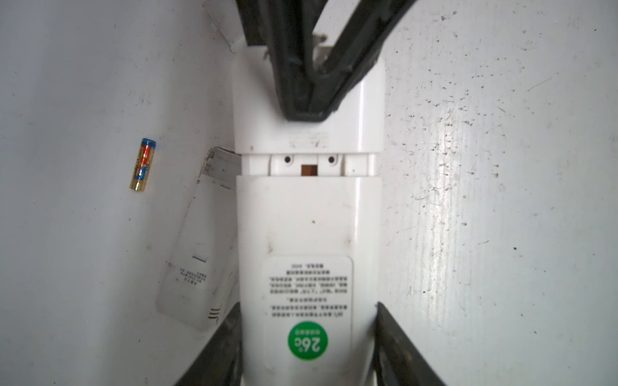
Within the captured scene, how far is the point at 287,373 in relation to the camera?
0.08 meters

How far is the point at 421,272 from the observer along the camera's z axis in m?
0.17

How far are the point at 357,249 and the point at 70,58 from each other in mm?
315

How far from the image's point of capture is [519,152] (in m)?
0.16

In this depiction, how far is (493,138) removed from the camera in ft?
0.55

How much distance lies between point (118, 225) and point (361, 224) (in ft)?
0.72

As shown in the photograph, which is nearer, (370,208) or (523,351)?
(370,208)

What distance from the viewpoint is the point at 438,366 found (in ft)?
0.52

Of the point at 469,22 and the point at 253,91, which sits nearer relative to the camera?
the point at 253,91

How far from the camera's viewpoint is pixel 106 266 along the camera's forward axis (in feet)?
0.62

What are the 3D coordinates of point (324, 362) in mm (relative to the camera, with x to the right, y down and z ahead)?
(6, 61, 81)

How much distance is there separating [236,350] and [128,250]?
17.1 centimetres

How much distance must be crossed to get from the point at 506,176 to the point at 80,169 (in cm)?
36.2

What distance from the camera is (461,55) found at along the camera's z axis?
0.17 meters

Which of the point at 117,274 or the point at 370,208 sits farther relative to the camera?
the point at 117,274

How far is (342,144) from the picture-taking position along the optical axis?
0.245ft

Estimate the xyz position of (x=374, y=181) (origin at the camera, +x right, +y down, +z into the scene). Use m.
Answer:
(0.024, -0.002, 0.078)
